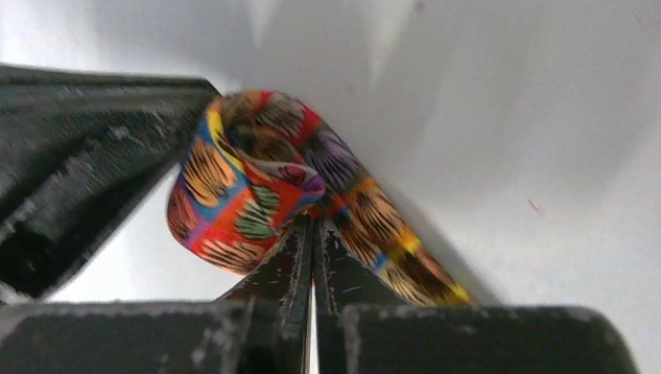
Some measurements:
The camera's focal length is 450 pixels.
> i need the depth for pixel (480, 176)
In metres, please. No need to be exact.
roughly 0.12 metres
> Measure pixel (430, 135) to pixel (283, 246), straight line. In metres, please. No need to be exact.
roughly 0.05 metres
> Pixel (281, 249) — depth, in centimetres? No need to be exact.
roughly 11 centimetres
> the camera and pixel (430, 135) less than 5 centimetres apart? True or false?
false
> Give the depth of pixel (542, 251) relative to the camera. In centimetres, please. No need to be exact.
roughly 12 centimetres
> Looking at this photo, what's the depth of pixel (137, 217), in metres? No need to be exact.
roughly 0.21 metres
